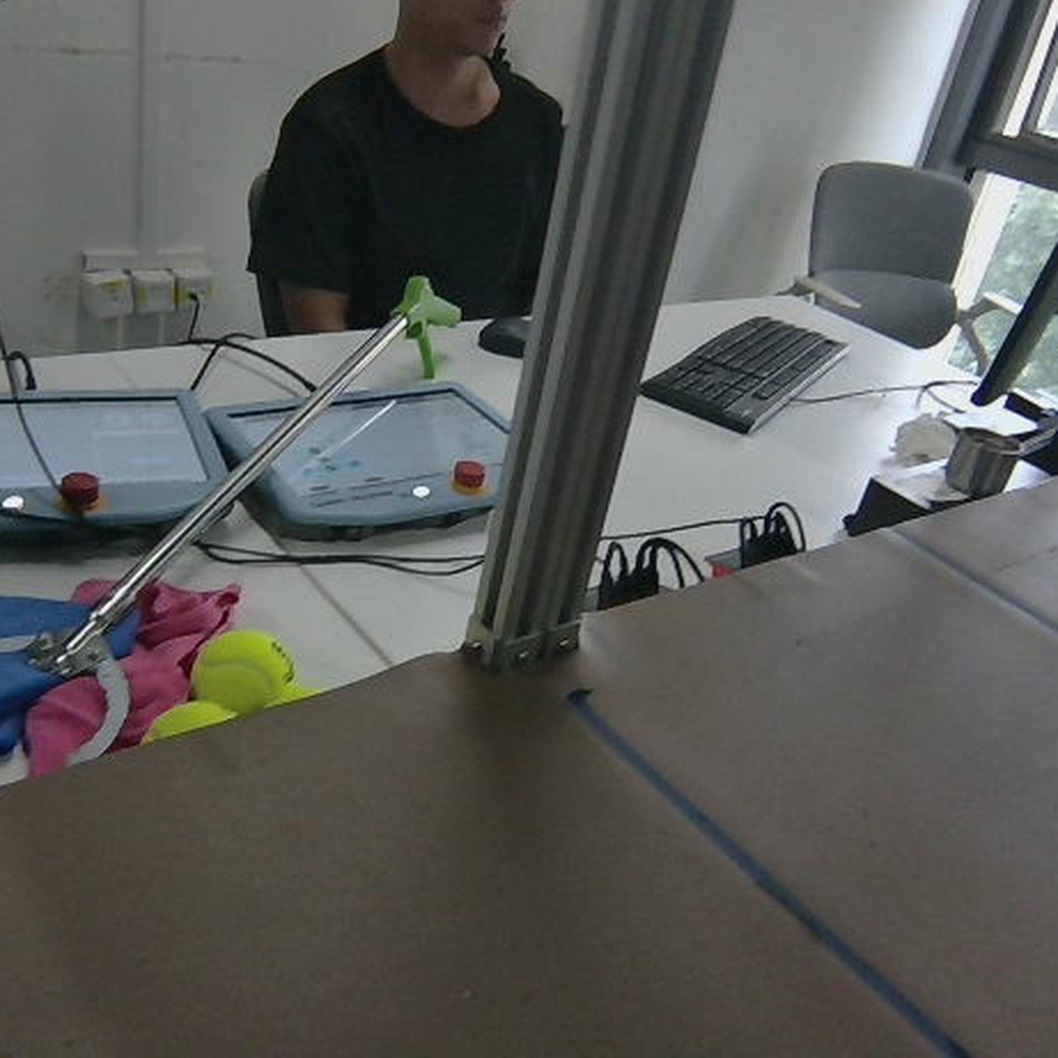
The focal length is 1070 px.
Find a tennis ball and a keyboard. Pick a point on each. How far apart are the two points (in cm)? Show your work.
Tennis ball: pixel (242, 668), depth ≈ 70.3 cm
Keyboard: pixel (758, 363), depth ≈ 151.1 cm
Gap across the image ≈ 66.7 cm
Depth gap = 151.1 − 70.3 = 80.8 cm
Total distance = √(gap across the image² + depth gap²) = √(66.7² + 80.8²) = 104.8 cm
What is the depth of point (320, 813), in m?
0.511
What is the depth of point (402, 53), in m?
1.399
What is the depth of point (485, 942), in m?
0.463
